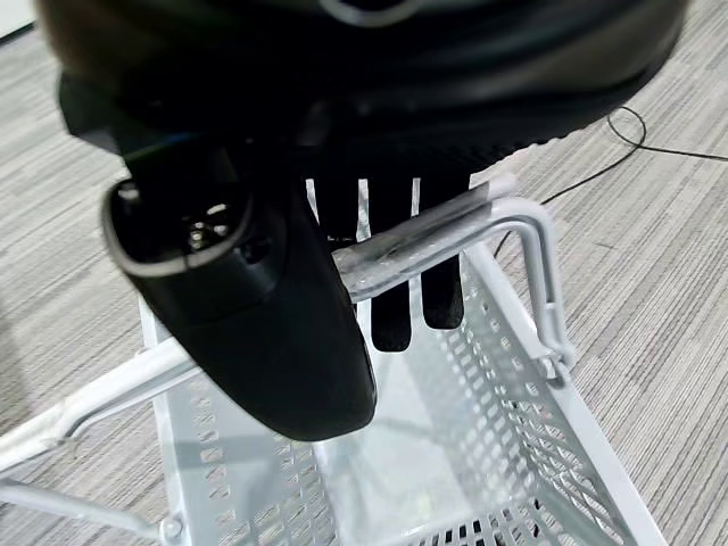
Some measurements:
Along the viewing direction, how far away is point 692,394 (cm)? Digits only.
57.8
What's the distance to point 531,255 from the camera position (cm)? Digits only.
10.8
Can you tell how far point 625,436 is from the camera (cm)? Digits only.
56.1
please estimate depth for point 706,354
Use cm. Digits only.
61.2
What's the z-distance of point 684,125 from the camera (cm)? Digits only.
90.9
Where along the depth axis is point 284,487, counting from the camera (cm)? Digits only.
28.6
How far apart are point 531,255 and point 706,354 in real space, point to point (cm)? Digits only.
77.0
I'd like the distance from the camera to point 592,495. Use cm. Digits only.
19.0
